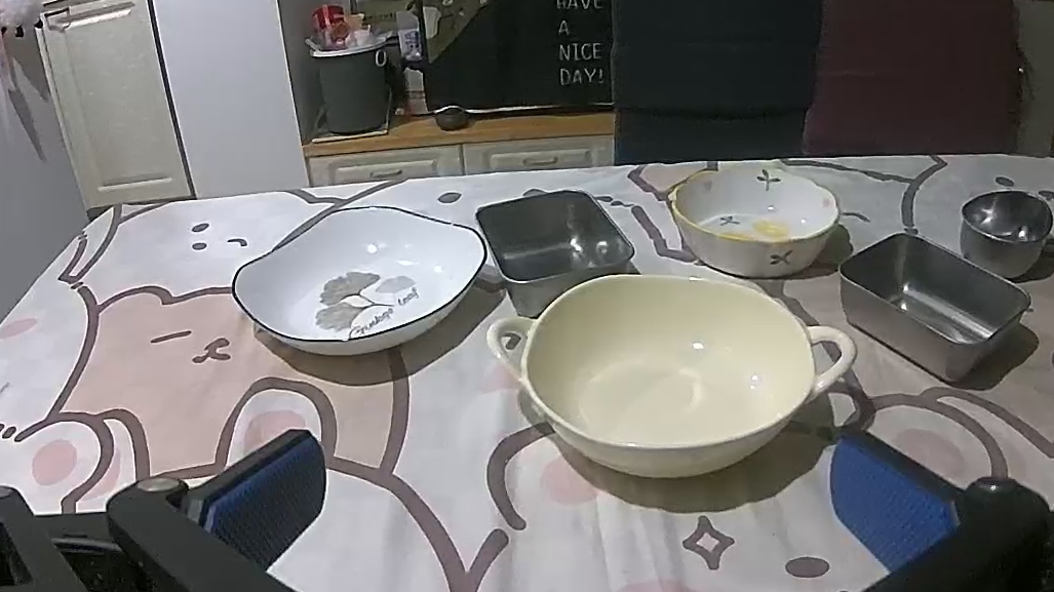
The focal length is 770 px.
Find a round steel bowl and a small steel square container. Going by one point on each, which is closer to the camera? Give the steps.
Round steel bowl: at (992, 248), depth ≈ 59.2 cm
Small steel square container: at (554, 239), depth ≈ 68.5 cm
Compare the depths: 59.2 < 68.5
Answer: round steel bowl
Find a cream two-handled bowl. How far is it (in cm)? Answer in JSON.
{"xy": [657, 373], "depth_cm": 53.0}
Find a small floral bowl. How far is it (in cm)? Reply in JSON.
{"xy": [372, 277], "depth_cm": 65.8}
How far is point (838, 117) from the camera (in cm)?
203.7
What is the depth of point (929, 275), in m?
0.581
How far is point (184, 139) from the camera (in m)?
2.287
